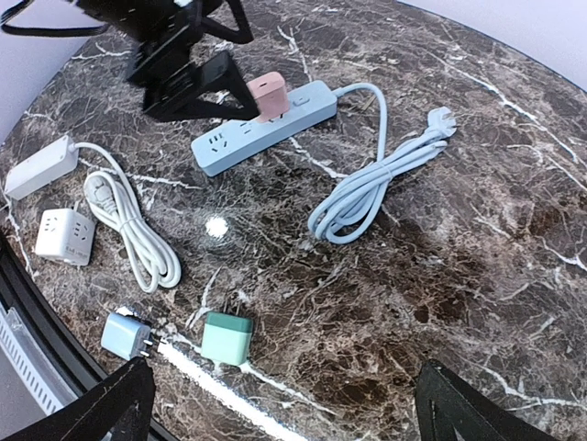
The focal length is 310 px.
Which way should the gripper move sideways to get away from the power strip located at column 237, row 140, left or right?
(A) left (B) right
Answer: B
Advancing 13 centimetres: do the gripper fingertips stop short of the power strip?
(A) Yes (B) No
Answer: A
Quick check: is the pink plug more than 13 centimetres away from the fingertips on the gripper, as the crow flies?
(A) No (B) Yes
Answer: B
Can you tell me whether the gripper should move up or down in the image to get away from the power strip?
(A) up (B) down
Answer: B
